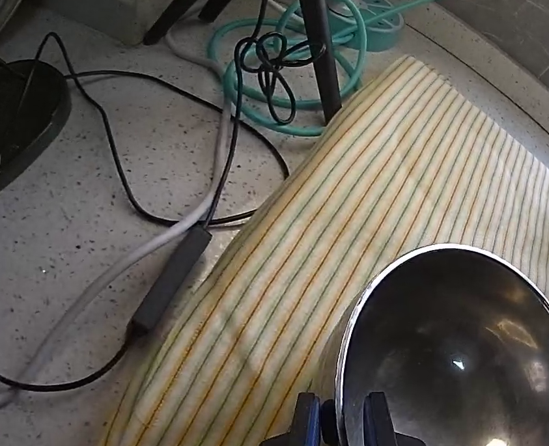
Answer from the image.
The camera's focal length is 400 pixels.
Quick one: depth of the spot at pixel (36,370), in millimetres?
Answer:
184 millimetres
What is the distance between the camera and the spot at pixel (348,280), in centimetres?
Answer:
22.2 centimetres
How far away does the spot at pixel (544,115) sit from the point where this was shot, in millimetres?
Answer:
434 millimetres
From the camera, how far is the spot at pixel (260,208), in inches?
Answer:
9.6 inches
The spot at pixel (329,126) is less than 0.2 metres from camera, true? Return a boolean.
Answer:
false
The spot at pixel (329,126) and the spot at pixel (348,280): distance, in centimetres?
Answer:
12.1 centimetres
